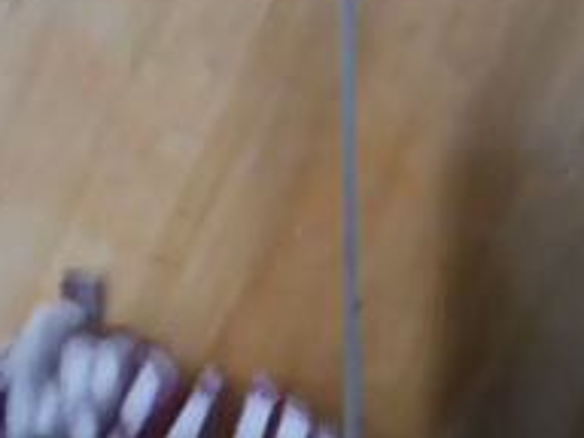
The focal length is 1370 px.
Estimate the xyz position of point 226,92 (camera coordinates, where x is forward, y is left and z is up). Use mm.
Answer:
(296, 14, 27)

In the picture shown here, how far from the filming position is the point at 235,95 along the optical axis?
0.296 m

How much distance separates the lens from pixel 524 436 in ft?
0.942

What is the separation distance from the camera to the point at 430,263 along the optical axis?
0.953 ft

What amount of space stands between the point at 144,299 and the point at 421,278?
0.196 feet

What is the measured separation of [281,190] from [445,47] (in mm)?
46

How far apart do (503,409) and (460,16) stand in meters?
0.084

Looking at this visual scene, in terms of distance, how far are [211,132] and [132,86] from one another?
20mm

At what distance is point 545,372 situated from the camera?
28.7 cm

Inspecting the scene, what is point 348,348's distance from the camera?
281mm

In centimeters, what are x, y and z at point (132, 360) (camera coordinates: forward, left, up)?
(28.8, 3.3, -3.0)

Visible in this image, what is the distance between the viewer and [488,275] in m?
0.289

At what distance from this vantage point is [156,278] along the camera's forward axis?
0.974ft

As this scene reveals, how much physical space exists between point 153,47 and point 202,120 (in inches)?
0.73

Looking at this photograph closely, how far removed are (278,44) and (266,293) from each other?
2.09 inches

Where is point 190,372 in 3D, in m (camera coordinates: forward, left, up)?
(0.296, 0.022, -0.033)

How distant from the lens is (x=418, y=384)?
29.0cm

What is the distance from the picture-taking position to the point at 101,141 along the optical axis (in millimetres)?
299
